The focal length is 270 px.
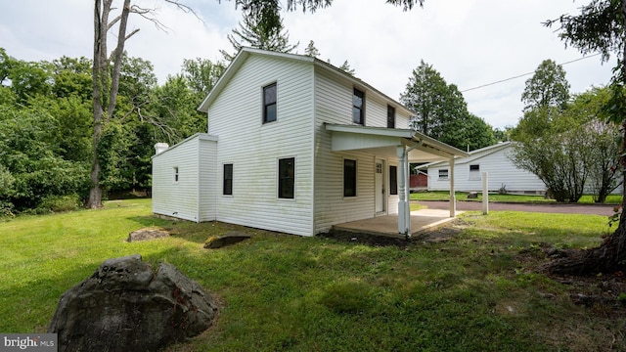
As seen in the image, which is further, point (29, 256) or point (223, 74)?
point (223, 74)

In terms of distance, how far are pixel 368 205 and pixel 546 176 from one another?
39.3 feet

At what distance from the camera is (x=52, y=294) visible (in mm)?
4031

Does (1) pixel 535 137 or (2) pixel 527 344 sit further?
(1) pixel 535 137

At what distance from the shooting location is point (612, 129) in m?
12.5

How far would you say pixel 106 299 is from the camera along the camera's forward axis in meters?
2.72

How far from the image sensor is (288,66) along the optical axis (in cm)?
816

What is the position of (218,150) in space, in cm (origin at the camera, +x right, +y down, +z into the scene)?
(-378, -104, 1063)

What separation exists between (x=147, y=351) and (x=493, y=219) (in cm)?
1037

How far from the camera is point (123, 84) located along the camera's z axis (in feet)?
92.6

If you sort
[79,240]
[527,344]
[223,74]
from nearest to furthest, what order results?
[527,344]
[79,240]
[223,74]

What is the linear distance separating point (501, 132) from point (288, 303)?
58.1 metres

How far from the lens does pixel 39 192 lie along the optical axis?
14.4 m

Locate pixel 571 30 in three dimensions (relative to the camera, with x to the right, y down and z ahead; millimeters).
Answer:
(5402, -3033, 5551)

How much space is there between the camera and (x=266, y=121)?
8.88 metres

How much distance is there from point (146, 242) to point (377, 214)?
7357mm

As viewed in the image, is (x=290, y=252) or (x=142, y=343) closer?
(x=142, y=343)

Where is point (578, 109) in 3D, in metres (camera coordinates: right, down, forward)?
(14.27, -3.60, 14.29)

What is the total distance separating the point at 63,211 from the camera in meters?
14.6

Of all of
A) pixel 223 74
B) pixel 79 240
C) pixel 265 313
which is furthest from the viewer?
pixel 223 74

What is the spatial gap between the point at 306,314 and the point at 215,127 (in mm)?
9371

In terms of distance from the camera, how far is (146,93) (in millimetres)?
28109

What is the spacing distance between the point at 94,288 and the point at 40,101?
2540 cm
